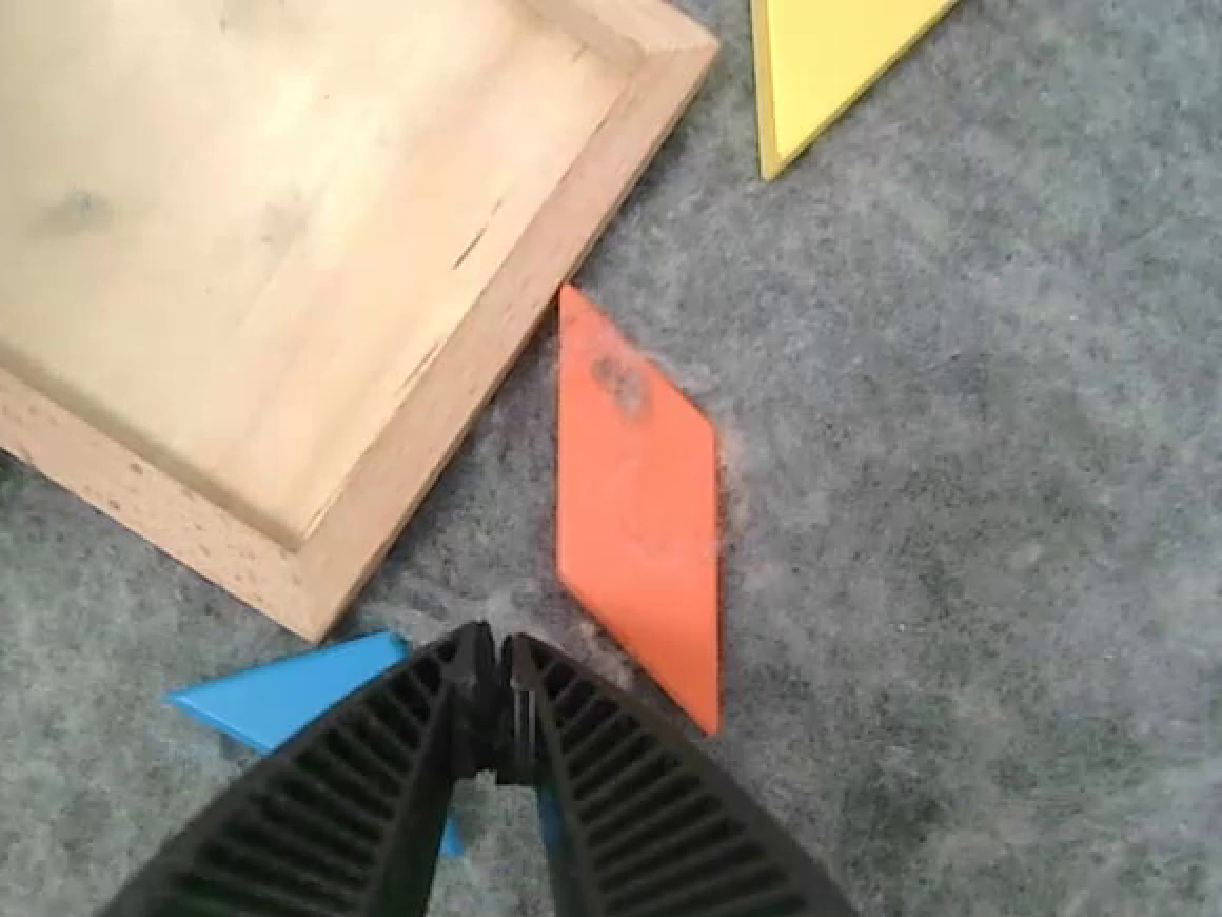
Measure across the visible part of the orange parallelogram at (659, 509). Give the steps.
Real span ≈ 2.6 cm
Opposite edges: (555, 509), (721, 509)
Span in the image = 721 - 555 = 166 px
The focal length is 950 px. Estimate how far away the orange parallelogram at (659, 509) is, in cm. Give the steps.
Distance = focal length × real span / span in the image = 950 × 2.6 / 166 = 14.9 cm
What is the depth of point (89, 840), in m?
0.139
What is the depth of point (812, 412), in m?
0.166
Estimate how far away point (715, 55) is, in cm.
16.4
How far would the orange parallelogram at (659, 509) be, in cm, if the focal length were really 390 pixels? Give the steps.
Distance = focal length × real span / span in the image = 390 × 2.6 / 166 = 6.1 cm
